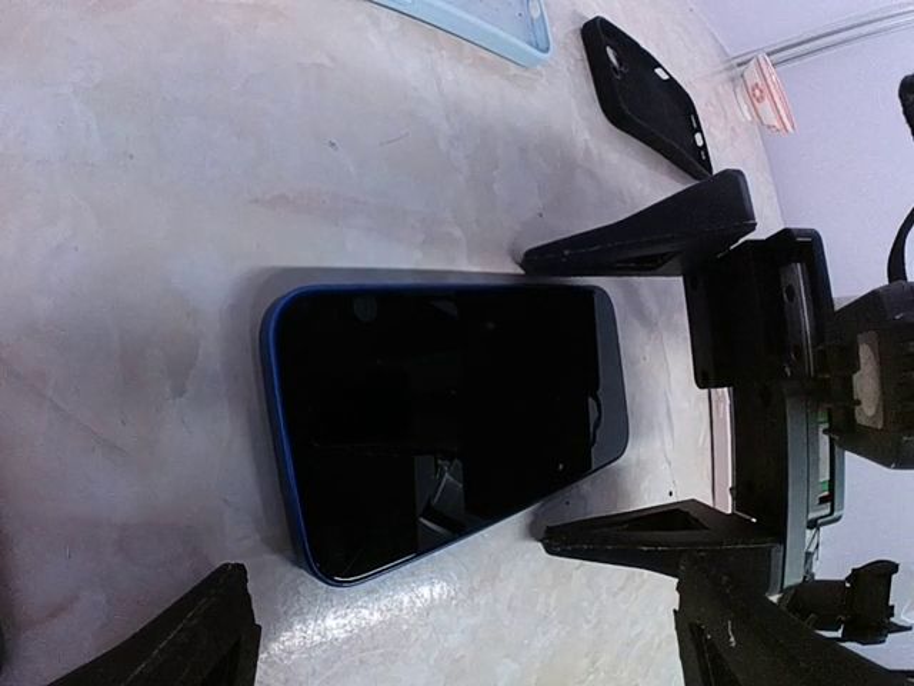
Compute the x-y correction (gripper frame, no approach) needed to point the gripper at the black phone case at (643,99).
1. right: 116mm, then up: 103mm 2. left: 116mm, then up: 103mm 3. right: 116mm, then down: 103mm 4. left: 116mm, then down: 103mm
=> 1
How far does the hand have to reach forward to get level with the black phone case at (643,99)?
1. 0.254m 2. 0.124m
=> 1
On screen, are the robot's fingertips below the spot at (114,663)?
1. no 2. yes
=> 1
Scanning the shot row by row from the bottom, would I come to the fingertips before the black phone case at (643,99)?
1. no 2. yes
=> 2
